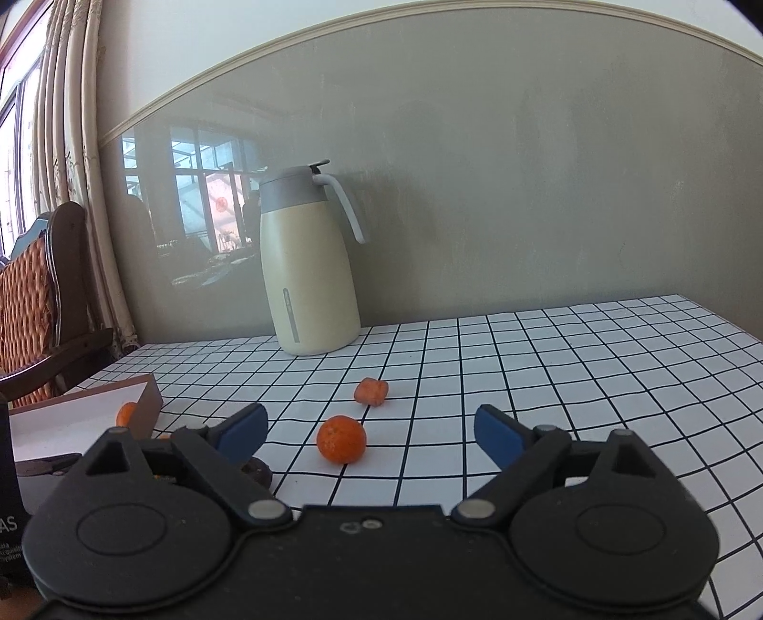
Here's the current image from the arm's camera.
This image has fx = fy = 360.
The width across the orange fruit located at 340,440 works out to 39 mm.
The 3D distance between the orange fruit located at 340,440 and the tall cream jug located at 305,265 comes to 281 mm.
Comparing the tall cream jug with the orange fruit located at 340,440, the nearer to the camera is the orange fruit.
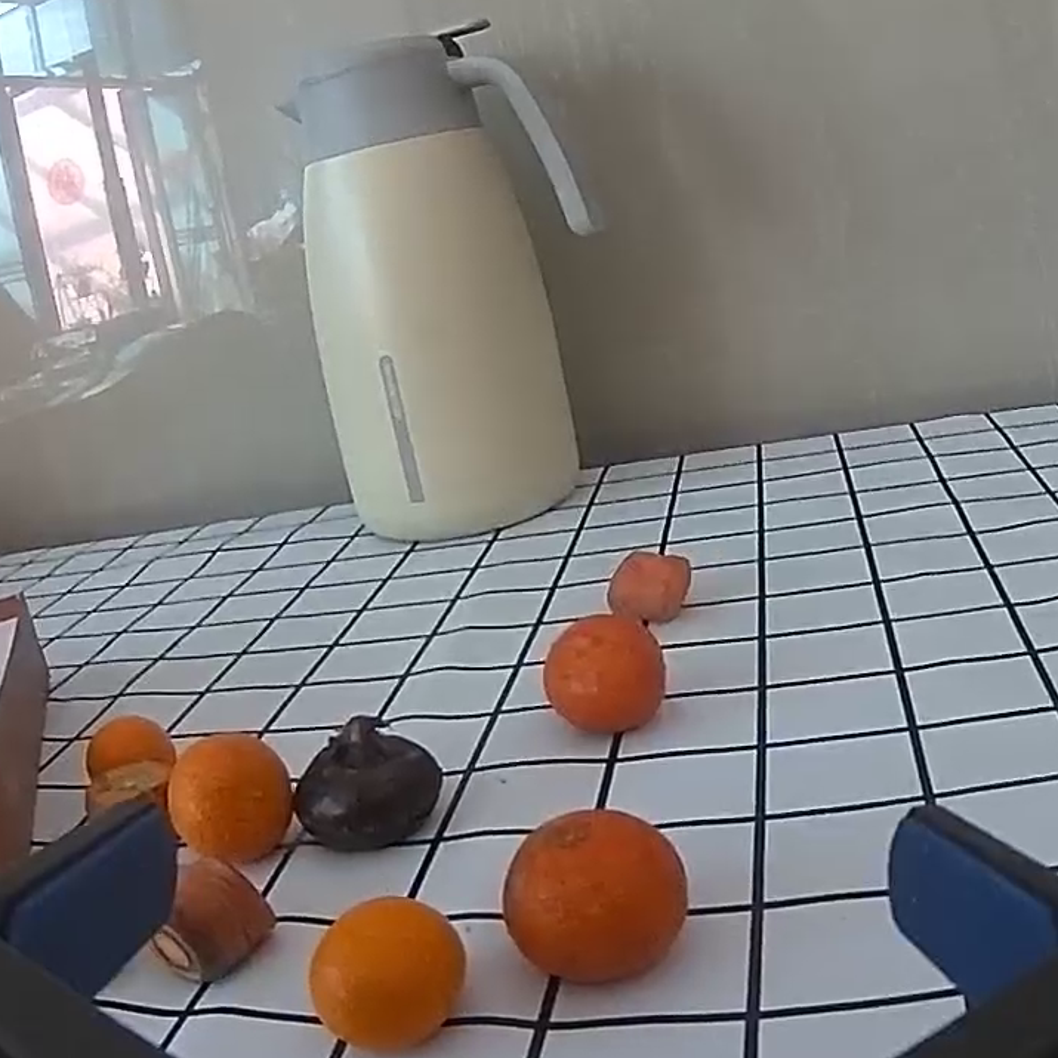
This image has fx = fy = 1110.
The width across the dark wrinkled fruit works out to 38 mm.
The 3D distance between the dark wrinkled fruit located at 370,786 and the orange located at 386,972 comes to 94 mm.
Comparing the orange located at 386,972 with the dark wrinkled fruit, the nearer to the camera is the orange.
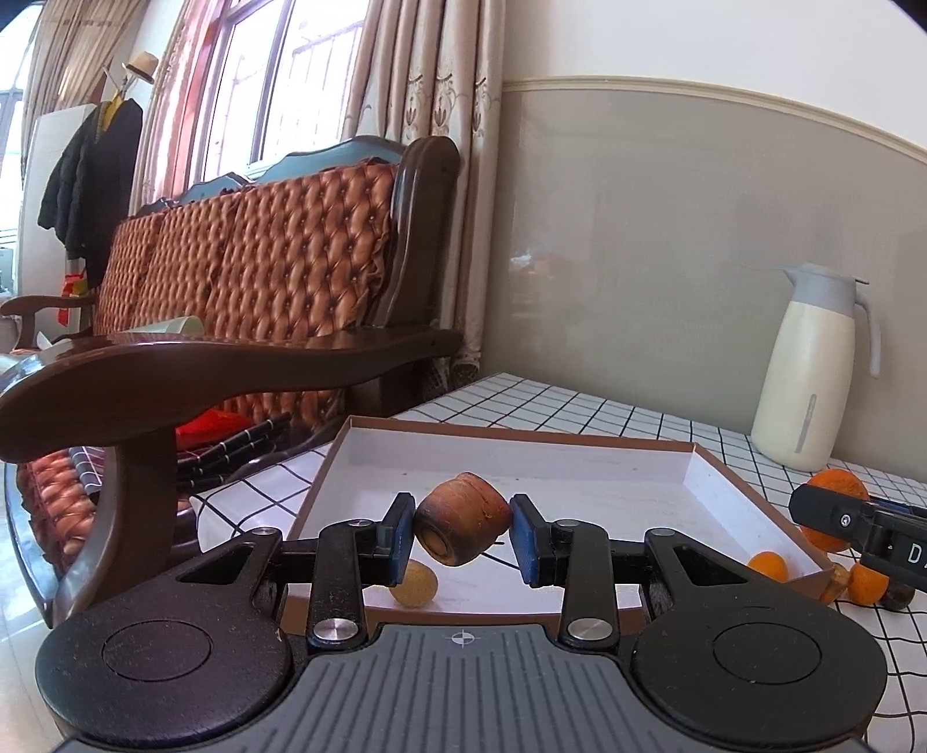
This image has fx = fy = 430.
The width across the brown fruit located at 458,521 works out to 30 mm.
The 3D distance between the brown fruit located at 458,521 and the cream thermos jug located at 806,388 comes to 524 mm.
Comparing the cream thermos jug with the small yellow-brown fruit located at 416,589, the nearer to the camera is the small yellow-brown fruit.
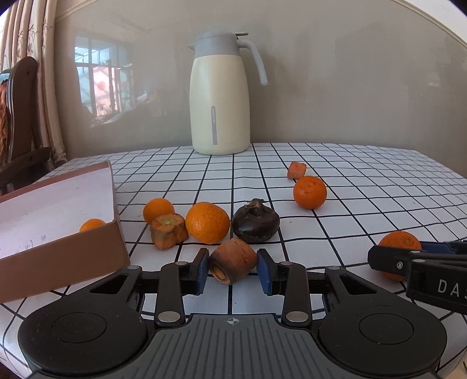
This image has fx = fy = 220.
The width across the orange located at 208,223 works out to 39 mm.
The 3D distance between the orange located at 208,223 and the box located at 67,195 comes to 268 mm.
Comparing the cream thermos jug with the box, the nearer to the camera is the box.
